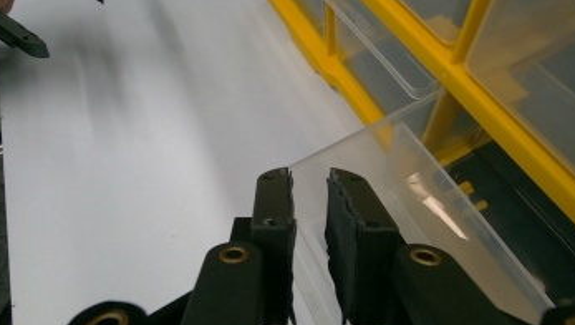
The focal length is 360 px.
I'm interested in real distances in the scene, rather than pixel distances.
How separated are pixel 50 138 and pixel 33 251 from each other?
0.114 metres

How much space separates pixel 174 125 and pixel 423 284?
29.5cm

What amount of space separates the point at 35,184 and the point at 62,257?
0.273 ft

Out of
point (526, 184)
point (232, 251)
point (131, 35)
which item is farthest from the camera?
point (131, 35)

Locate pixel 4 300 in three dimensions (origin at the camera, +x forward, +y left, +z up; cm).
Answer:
(31.5, 26.2, -12.8)

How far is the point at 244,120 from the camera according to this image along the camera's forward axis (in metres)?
0.315

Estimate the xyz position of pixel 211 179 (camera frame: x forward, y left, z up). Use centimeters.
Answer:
(29.0, 6.2, -1.4)

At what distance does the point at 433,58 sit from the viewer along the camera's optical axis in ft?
0.560

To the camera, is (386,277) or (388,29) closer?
(386,277)

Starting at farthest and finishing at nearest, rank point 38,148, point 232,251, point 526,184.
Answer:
point 38,148 > point 526,184 > point 232,251

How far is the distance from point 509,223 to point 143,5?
425mm

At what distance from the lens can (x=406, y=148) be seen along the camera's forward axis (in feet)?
0.609

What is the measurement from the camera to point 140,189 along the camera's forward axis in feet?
0.968

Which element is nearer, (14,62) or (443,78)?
(443,78)

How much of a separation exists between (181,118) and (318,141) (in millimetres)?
129

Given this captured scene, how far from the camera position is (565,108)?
125 mm

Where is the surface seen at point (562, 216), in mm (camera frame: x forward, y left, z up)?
(223, -166, -33)

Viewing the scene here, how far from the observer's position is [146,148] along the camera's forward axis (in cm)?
31.5

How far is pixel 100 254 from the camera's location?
0.892 ft

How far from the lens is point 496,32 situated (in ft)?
0.455

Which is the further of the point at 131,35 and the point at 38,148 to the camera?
the point at 131,35

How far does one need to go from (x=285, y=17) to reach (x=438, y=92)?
0.655 feet

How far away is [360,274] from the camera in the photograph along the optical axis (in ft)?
0.251
